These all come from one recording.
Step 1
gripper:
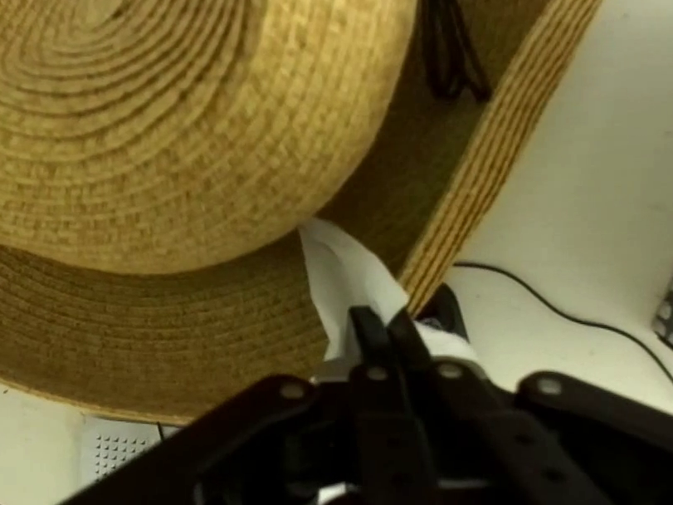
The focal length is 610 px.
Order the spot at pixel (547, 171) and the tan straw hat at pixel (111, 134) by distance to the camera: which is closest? the tan straw hat at pixel (111, 134)
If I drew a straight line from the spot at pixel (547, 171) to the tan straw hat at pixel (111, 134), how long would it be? 15.4 centimetres
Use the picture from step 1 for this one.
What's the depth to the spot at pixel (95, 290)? 19.5 centimetres
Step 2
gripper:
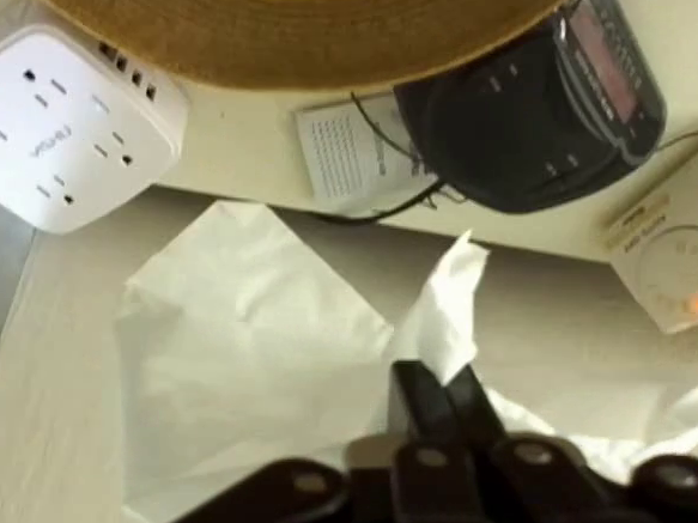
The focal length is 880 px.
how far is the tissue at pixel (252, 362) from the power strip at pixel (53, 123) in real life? 29.0 centimetres
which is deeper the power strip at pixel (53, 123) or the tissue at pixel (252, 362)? the power strip
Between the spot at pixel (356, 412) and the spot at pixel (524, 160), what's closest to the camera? the spot at pixel (356, 412)
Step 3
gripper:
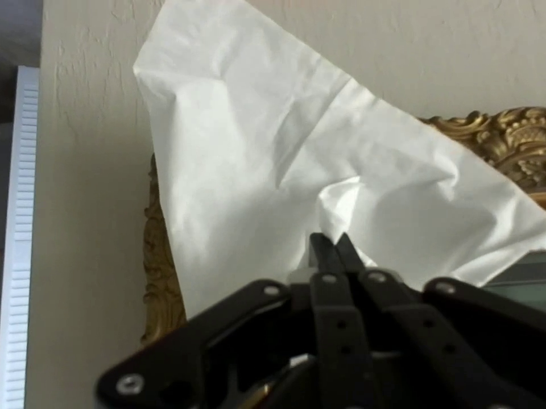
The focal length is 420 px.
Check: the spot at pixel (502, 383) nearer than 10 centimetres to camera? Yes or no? yes
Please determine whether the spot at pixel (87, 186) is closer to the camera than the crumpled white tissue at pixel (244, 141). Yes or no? no
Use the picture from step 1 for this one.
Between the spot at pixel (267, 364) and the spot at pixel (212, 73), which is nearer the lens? the spot at pixel (212, 73)
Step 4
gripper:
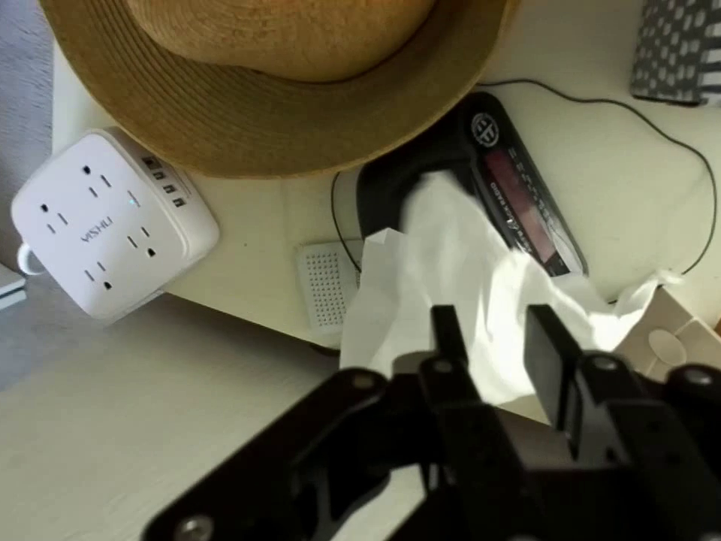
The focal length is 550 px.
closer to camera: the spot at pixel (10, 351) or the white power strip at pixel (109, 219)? the white power strip at pixel (109, 219)
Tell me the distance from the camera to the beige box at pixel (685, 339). 28.8 centimetres
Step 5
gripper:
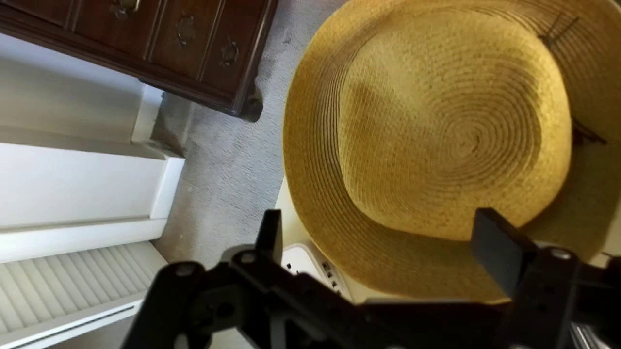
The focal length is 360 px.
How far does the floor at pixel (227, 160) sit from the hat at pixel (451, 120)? 108.3 centimetres
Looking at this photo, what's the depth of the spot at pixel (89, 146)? 111.0 centimetres
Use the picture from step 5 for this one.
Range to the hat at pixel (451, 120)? 25.7 centimetres
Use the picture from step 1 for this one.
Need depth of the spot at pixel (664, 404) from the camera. 23.2 centimetres
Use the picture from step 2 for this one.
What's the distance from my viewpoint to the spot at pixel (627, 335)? 56.2 centimetres
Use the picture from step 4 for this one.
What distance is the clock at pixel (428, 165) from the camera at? 28.9 centimetres
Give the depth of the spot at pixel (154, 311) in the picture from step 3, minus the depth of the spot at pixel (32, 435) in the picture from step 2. -22.7 centimetres
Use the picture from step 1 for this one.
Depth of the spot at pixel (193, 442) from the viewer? 10.2 centimetres
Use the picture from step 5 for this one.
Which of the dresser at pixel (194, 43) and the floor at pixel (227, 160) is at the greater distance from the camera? the floor
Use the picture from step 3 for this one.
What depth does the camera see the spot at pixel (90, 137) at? 26.8 centimetres
